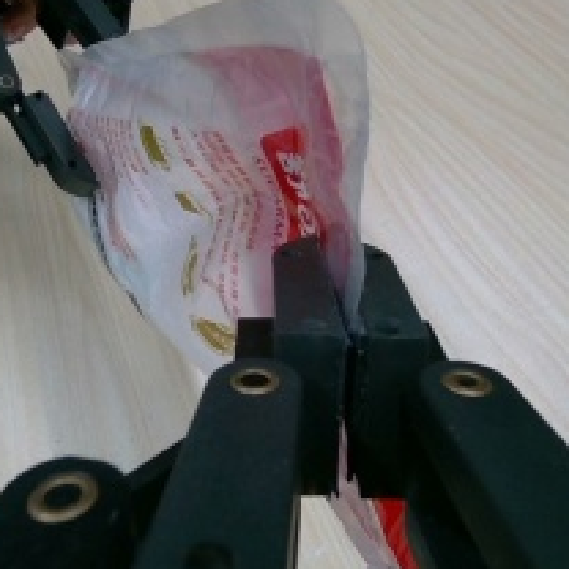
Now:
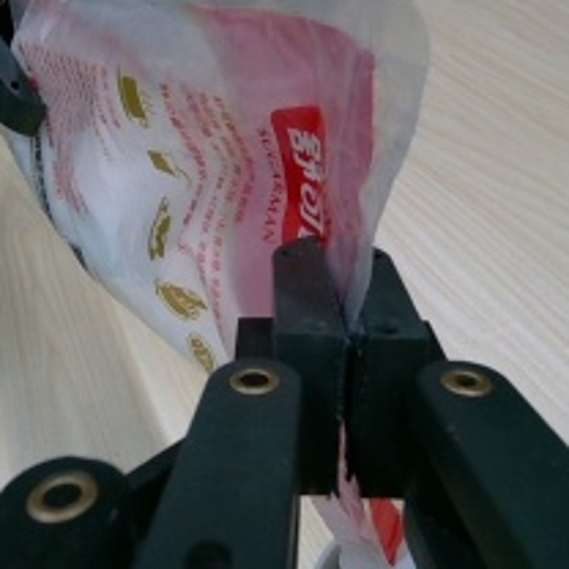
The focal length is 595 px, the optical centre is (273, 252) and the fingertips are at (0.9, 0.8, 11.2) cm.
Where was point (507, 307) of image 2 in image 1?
[545, 293]
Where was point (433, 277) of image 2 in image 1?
[472, 256]
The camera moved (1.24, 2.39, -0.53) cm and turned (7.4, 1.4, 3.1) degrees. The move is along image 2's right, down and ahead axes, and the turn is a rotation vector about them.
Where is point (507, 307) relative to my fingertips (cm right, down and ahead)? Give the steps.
Same point in image 1: (545, 293)
Lens distortion: small
Corrected for the turn = (545, 293) rotated by (-7.4, -1.4, -3.1) degrees = (536, 356)
Shift in y = 356 − 307 = 49 px
Pixels from centre = 356 − 252 = 104 px
Depth = (focal length × move down − pixels from centre × move ahead) / shift = (595 × 2.39 − 104 × (-0.53)) / 49 = (1422.05 − (-55.12)) / 49 = 1477.17 / 49 = 30.1 cm
Right of the camera = (x − centre x) × depth / focal length = (507 − 273) × 30.1 / 595 = 11.8 cm
Down from the camera = (y − centre y) × depth / focal length = (307 − 252) × 30.1 / 595 = 2.8 cm
From the fingertips = (right, down, depth) − fingertips = (11.8, 2.8, 30.1) − (0.9, 0.8, 11.2) = (10.9, 2.0, 18.9) cm
Between the fingers? no
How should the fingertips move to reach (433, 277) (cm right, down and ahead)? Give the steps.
Same point in image 1: (472, 256)
Lens distortion: small
Corrected for the turn = (472, 256) rotated by (-7.4, -1.4, -3.1) degrees = (459, 323)
Shift in y = 323 − 277 = 46 px
Pixels from centre = 323 − 252 = 71 px
Depth = (focal length × move down − pixels from centre × move ahead) / shift = (595 × 2.39 − 71 × (-0.53)) / 46 = (1422.05 − (-37.63)) / 46 = 1459.68 / 46 = 31.7 cm
Right of the camera = (x − centre x) × depth / focal length = (433 − 273) × 31.7 / 595 = 8.5 cm
Down from the camera = (y − centre y) × depth / focal length = (277 − 252) × 31.7 / 595 = 1.3 cm
From the fingertips = (right, down, depth) − fingertips = (8.5, 1.3, 31.7) − (0.9, 0.8, 11.2) = (7.6, 0.5, 20.5) cm
Between the fingers? no
